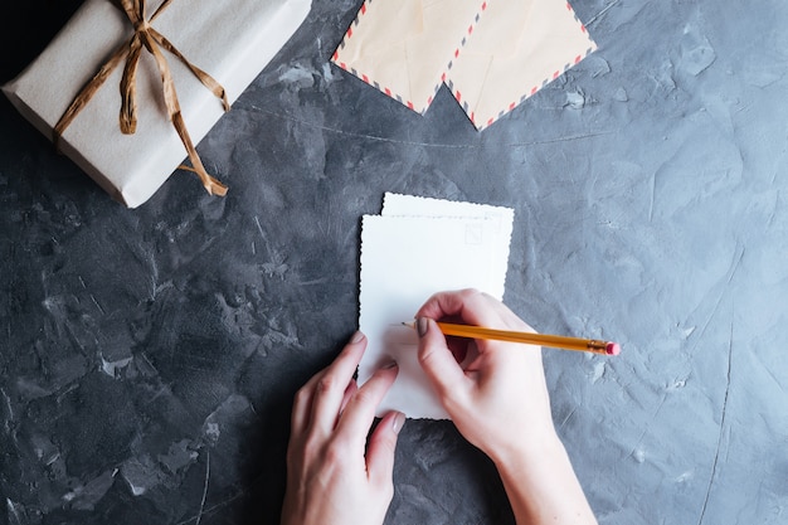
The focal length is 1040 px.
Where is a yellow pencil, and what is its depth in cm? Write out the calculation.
Pixel: (529, 339)
Opposite edges: (403, 324), (619, 349)
Size in the image = √((619 − 403)² + (349 − 324)²) = 217 px
Real size ≈ 17.0 cm
Distance = focal length × real size / size in the image = 1040 × 17.0 / 217 = 81.5 cm
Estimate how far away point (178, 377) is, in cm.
93.7
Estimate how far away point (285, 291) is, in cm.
94.1
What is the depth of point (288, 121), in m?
0.941
